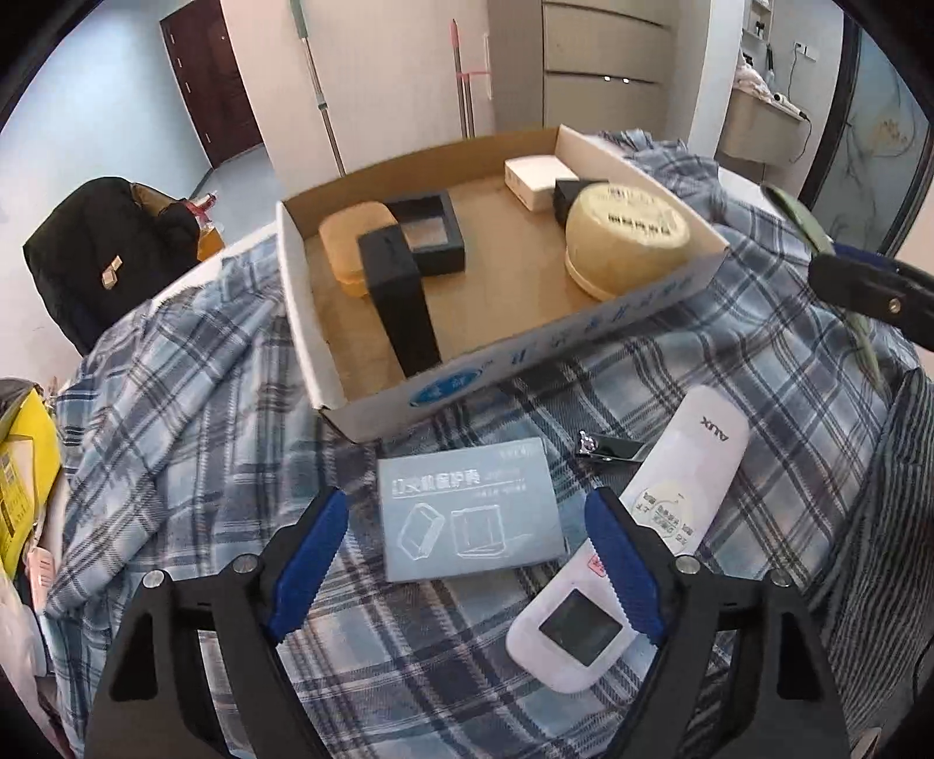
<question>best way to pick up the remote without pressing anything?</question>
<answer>Grip it gently by its long side edges and keep the fingers off its front face.</answer>
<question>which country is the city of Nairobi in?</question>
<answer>Nairobi is in Kenya.</answer>
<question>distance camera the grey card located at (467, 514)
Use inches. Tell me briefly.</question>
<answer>Depth: 4.7 inches.</answer>
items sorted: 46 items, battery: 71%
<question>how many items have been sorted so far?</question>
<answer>46 items</answer>
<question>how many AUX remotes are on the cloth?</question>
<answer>There is one AUX remote on the cloth.</answer>
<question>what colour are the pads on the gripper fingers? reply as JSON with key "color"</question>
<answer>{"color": "blue"}</answer>
